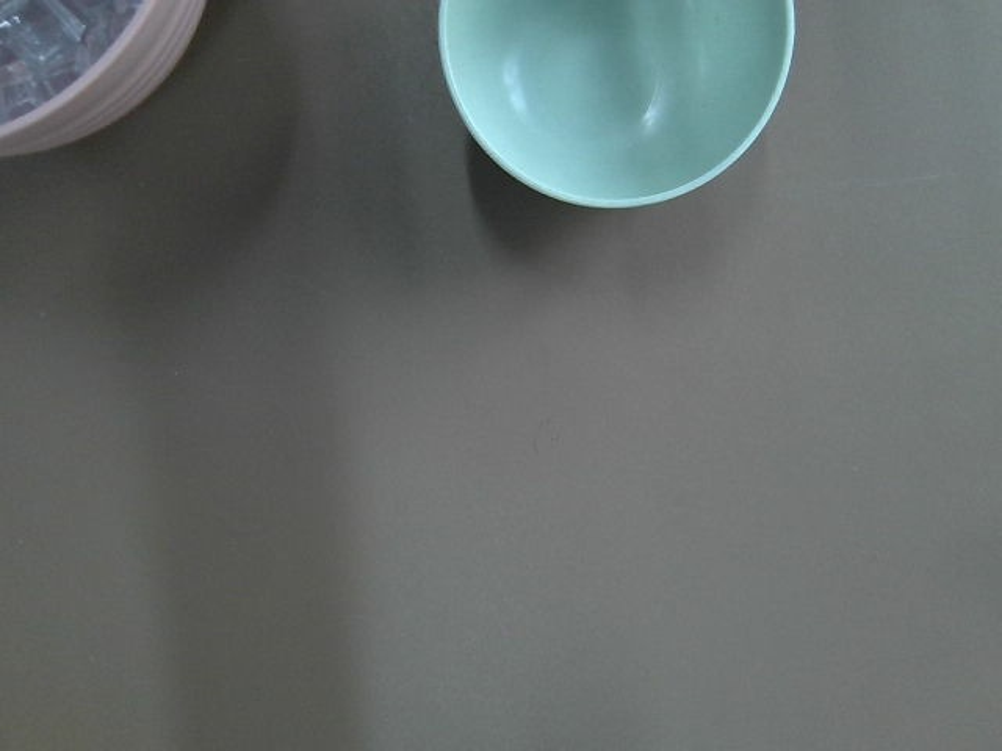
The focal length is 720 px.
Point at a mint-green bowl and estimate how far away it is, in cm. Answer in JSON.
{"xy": [611, 102], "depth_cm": 32.8}
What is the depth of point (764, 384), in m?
0.344
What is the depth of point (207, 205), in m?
0.333
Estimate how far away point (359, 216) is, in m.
0.335
